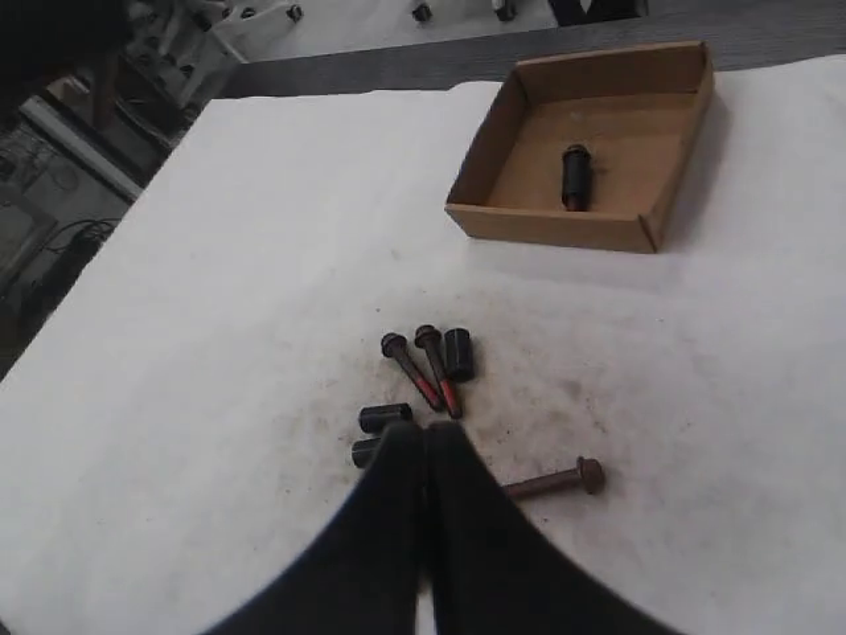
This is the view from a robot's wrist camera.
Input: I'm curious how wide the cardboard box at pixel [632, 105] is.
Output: 16.5 cm.
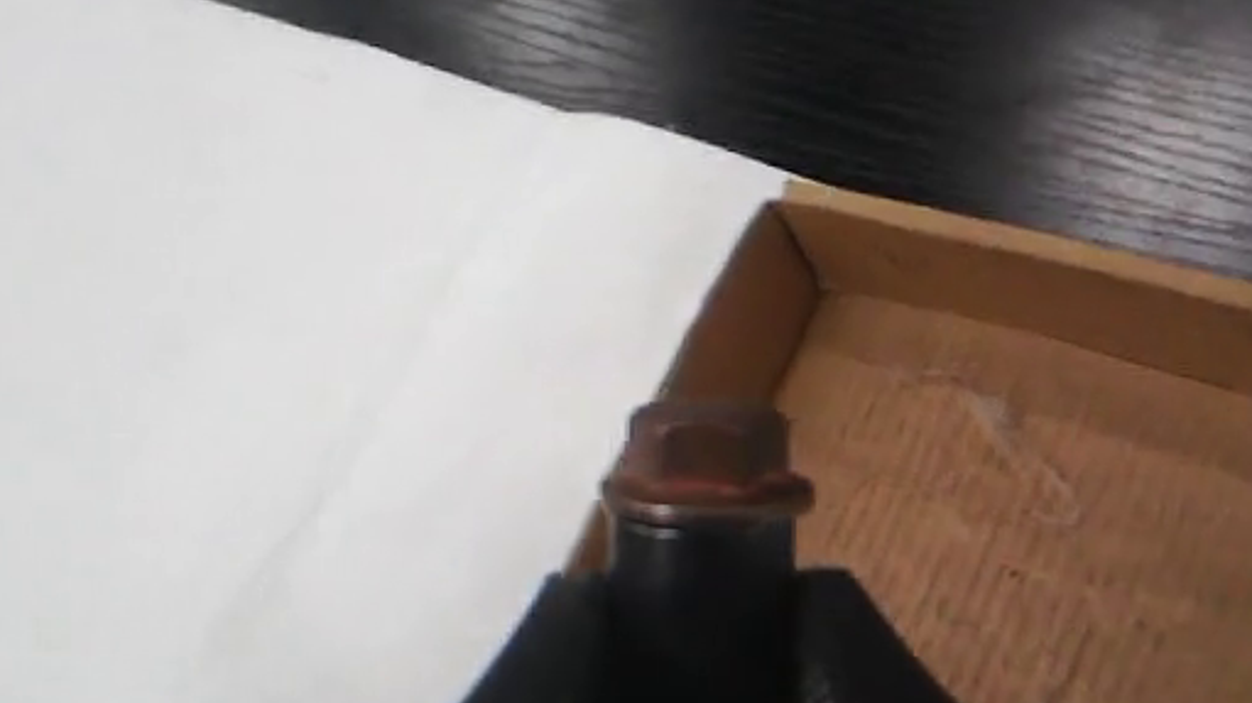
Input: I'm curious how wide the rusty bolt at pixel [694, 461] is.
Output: 1.6 cm.
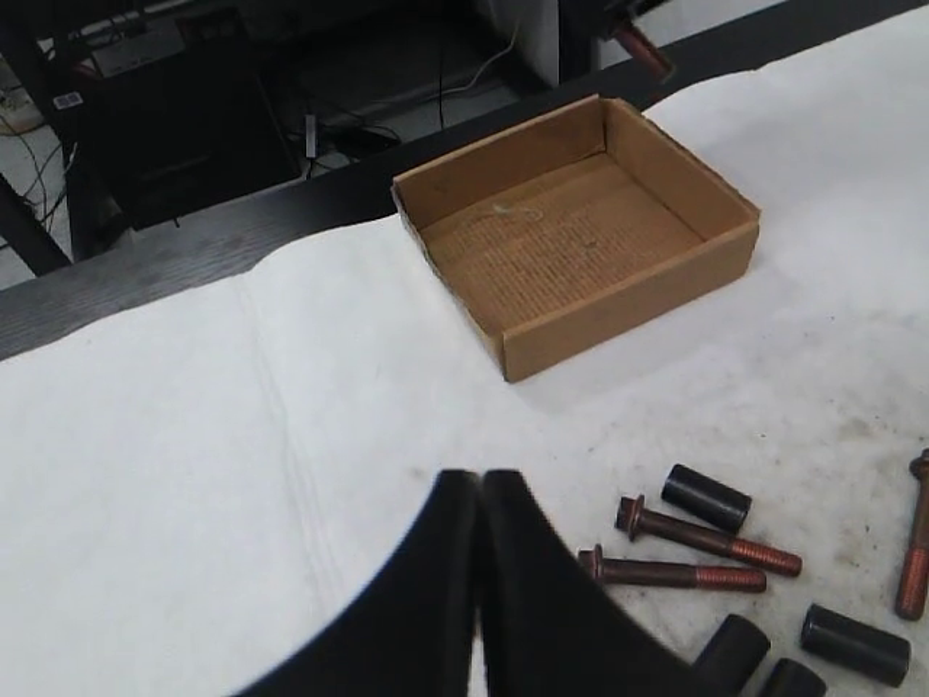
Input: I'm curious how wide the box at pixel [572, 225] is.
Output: 16.4 cm.
